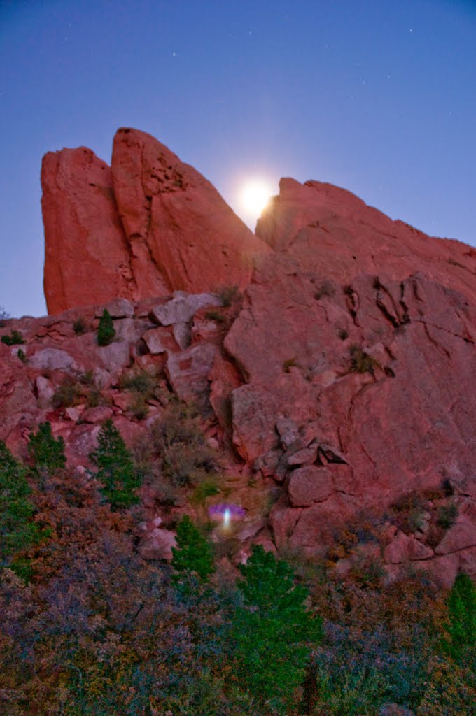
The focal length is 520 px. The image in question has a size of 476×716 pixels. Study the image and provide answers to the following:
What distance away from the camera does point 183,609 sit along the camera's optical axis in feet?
31.7

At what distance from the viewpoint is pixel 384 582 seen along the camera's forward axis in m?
12.2

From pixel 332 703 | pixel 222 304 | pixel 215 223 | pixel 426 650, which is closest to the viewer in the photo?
pixel 332 703

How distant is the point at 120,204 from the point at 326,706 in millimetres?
27917

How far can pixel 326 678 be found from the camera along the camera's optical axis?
8.91m

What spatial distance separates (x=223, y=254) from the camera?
28625 millimetres

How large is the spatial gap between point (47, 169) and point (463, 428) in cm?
2867

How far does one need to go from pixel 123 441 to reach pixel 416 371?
10240mm

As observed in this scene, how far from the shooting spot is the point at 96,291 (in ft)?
96.2

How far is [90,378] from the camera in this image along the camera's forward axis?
20.8m

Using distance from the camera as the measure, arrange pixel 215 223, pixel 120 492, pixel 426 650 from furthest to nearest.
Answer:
1. pixel 215 223
2. pixel 120 492
3. pixel 426 650

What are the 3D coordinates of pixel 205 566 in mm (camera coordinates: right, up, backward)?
(-713, -4561, -11289)

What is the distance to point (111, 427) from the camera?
50.9 ft

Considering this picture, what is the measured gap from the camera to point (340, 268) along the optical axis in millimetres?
27047

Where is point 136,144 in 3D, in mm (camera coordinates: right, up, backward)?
(-6150, 13003, -31344)

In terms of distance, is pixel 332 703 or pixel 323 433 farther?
pixel 323 433

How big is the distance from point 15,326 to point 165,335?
311 inches

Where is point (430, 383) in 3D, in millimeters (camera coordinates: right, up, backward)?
(6692, -890, -17953)

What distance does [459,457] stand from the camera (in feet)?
52.4

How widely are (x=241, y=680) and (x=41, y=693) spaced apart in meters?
3.28

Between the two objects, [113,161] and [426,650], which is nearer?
[426,650]

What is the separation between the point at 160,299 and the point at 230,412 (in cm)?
1023

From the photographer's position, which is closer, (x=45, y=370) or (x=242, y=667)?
(x=242, y=667)
